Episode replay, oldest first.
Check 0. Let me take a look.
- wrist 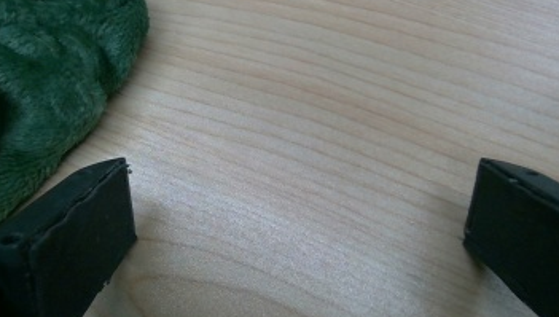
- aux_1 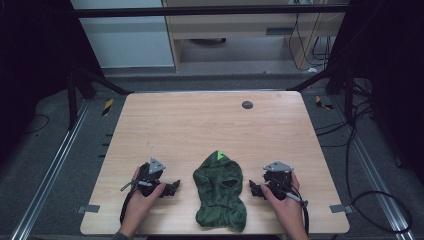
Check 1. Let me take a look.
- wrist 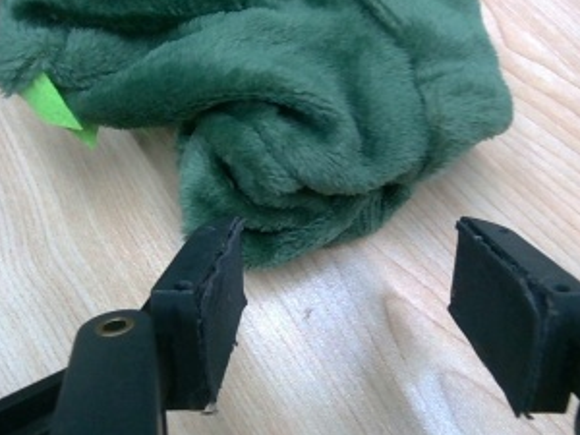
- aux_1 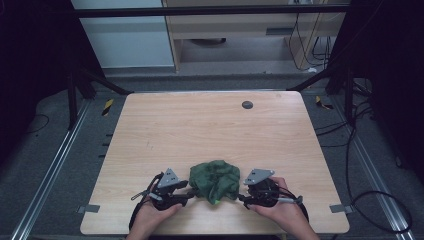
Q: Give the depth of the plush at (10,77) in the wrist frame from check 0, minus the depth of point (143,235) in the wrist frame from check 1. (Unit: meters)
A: -0.046 m
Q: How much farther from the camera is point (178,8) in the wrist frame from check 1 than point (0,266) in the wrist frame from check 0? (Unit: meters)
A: 0.066 m
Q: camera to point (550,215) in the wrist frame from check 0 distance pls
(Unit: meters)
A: 0.063 m
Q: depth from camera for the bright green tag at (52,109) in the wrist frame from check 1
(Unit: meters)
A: 0.117 m
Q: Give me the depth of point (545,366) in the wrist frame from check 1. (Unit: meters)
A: 0.067 m
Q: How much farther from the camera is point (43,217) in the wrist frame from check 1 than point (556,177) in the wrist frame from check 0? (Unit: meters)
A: 0.037 m
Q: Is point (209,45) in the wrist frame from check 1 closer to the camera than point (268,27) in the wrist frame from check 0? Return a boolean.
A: True
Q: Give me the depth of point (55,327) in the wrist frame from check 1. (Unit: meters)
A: 0.127 m
